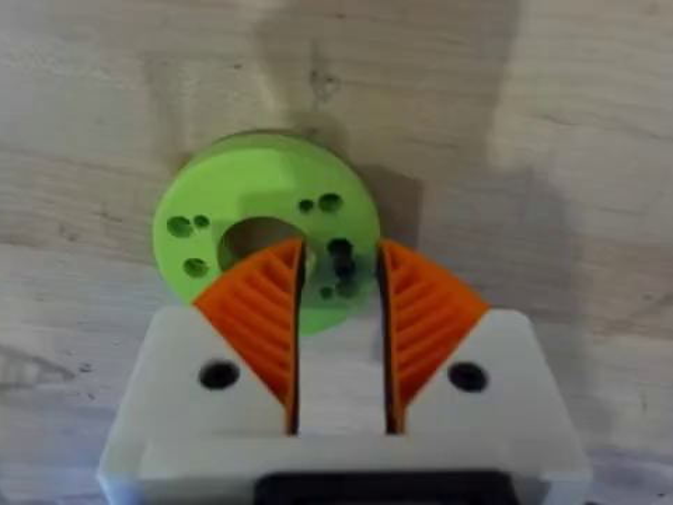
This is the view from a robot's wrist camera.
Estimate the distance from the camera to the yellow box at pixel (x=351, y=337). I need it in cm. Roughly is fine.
Not in the image
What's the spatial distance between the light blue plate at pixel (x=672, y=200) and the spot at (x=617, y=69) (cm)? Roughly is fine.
Not found
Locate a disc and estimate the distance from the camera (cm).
(x=265, y=223), 20 centimetres
